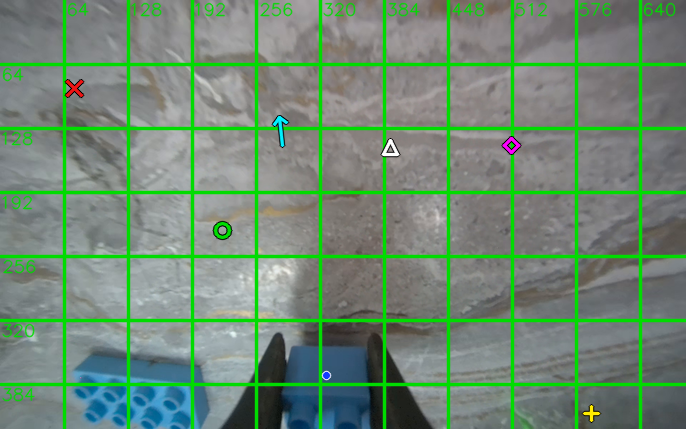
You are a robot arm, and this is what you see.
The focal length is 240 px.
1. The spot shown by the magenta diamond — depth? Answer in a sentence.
The camera depth at the spot shown by the magenta diamond is 8.0 cm.
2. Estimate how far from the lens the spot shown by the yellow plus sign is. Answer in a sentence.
The spot shown by the yellow plus sign appears at a camera distance of 10.7 cm.
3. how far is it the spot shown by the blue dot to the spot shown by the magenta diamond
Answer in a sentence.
From the spot shown by the blue dot to the spot shown by the magenta diamond it is 9.4 cm.
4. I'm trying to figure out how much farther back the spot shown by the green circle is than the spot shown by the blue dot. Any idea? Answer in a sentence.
The additional distance from the camera to the spot shown by the green circle, beyond the spot shown by the blue dot, is 2.3 cm.
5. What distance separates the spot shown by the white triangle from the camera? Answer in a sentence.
As far as I can tell, the spot shown by the white triangle is 8.4 cm from the camera.
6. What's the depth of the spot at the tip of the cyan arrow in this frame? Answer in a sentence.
From where the picture was taken, the spot at the tip of the cyan arrow is about 8.5 cm away.
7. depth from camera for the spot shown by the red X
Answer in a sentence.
Along the camera's viewing axis, the spot shown by the red X is 9.1 cm out.
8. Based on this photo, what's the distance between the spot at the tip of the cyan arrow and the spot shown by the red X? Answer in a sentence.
The segment joining the spot at the tip of the cyan arrow and the spot shown by the red X has a length of 8.0 cm.
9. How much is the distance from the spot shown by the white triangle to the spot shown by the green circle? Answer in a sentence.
The distance of the spot shown by the white triangle from the spot shown by the green circle is about 7.5 cm.
